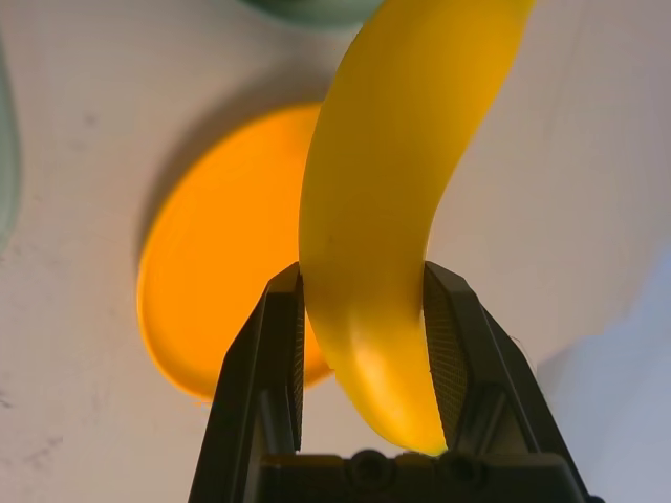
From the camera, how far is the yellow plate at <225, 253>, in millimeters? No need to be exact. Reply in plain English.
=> Approximately 229 millimeters.
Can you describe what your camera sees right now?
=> Your black gripper has a yellow banana between its two fingers. Below it, a round orange dish sits on a pale surface, and parts of greenish objects show at the top and left edges.
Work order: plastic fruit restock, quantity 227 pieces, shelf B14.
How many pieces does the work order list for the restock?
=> The work order lists 227 pieces.
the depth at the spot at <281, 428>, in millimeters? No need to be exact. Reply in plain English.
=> That's 83 millimeters.
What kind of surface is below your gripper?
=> It is a pale, off-white surface with a few faint marks on it.
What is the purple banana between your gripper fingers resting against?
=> The banana is yellow, not purple.
